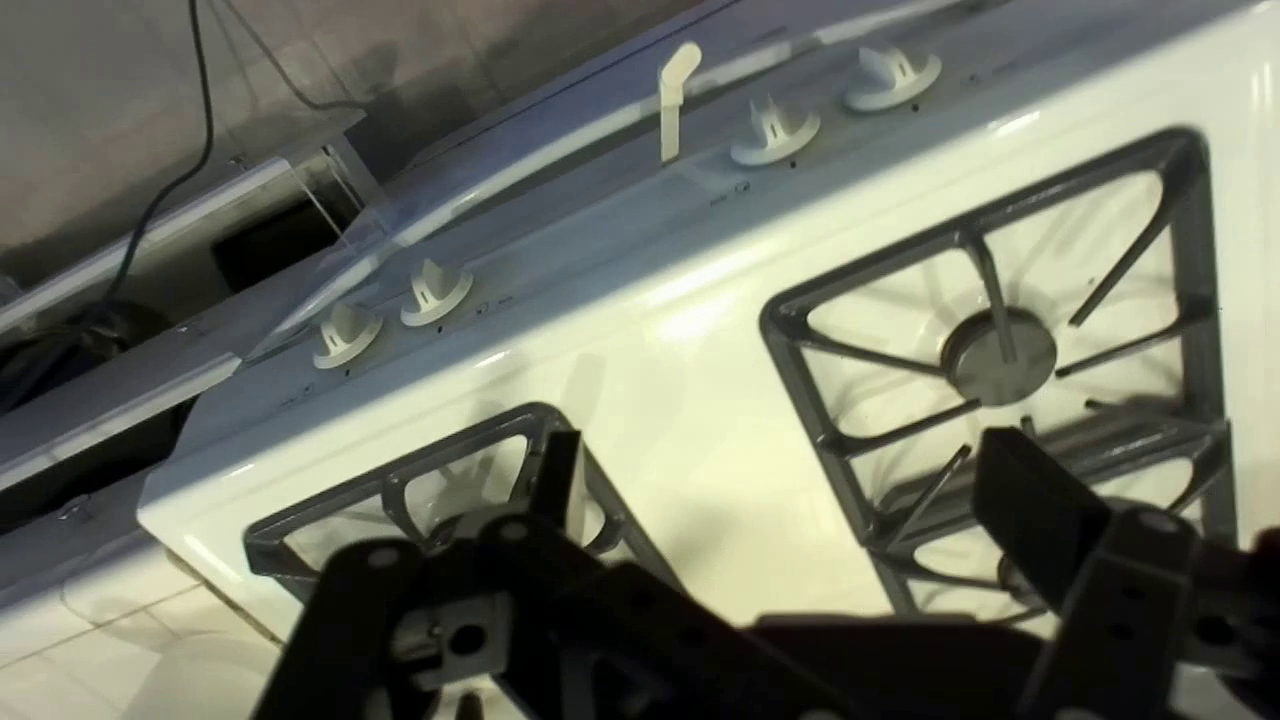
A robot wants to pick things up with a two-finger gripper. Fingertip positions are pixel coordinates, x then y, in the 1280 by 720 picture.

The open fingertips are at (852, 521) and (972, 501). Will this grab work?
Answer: Yes

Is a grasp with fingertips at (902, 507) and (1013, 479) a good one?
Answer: No

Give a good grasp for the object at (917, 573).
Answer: [[854, 529], [962, 502]]

